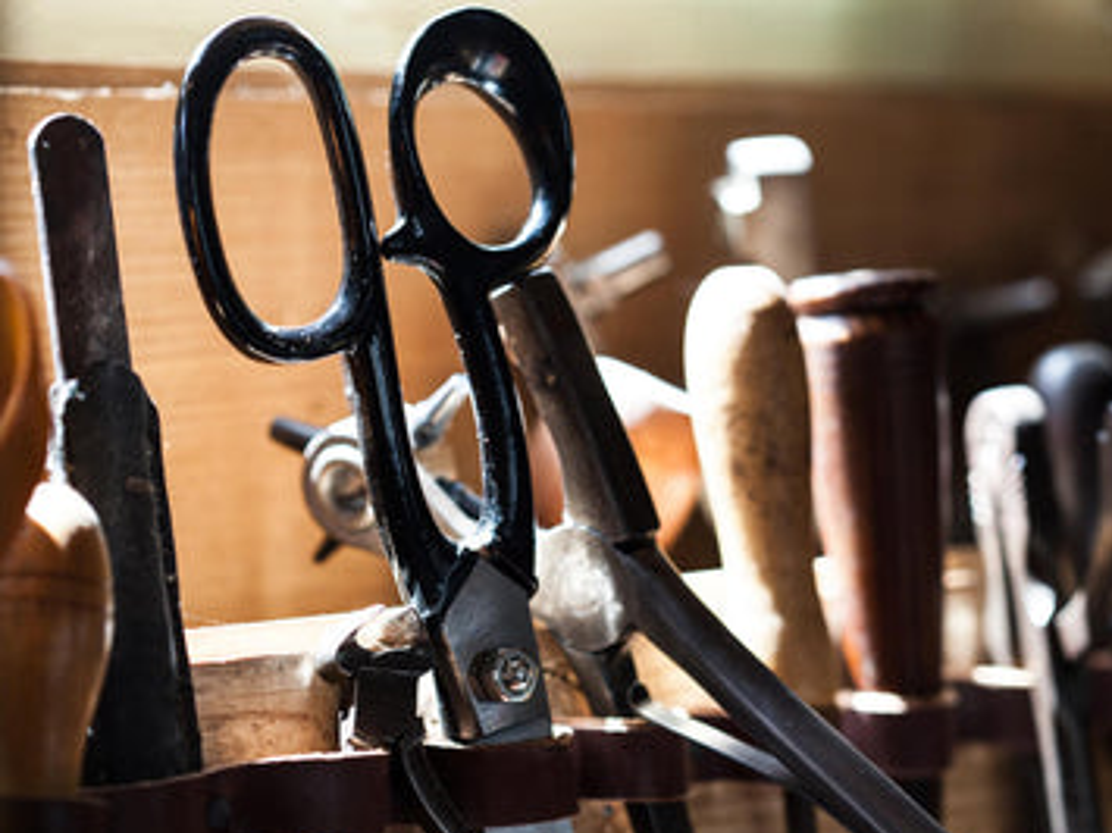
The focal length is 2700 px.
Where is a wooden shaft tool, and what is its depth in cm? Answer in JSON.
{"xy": [759, 471], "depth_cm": 65.3}
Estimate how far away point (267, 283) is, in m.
0.635
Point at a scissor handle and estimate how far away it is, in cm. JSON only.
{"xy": [349, 305], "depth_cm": 56.5}
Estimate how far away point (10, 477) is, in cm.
53.4
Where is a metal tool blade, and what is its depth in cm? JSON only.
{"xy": [79, 245], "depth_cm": 56.1}
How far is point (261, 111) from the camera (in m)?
0.652
